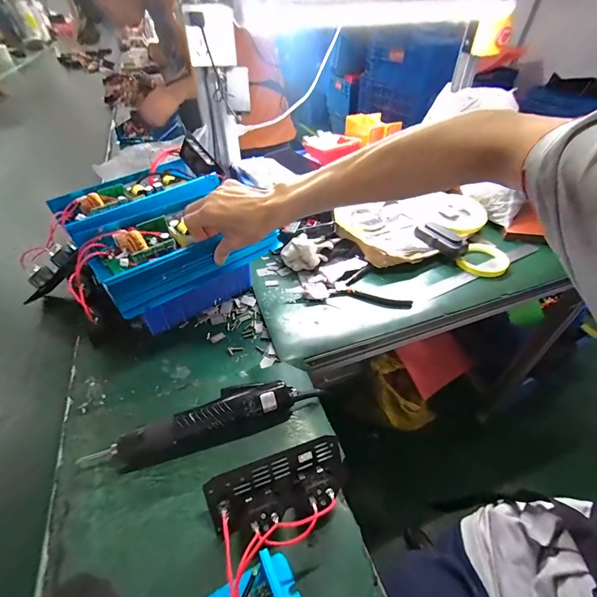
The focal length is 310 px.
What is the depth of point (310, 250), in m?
0.58
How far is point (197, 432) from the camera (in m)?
0.35
